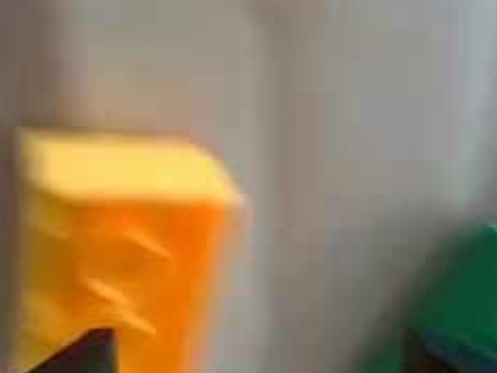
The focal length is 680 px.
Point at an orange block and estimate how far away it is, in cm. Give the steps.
Pixel: (116, 287)
Endpoints: (17, 295), (206, 307)
Size in the image = √((206 − 17)² + (307 − 295)²) = 189 px
Actual size ≈ 3.4 cm
Depth = focal length × actual size / size in the image = 680 × 3.4 / 189 = 12.2 cm
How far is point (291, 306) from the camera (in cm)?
16.7
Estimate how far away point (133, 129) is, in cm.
12.8
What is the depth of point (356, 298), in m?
0.172
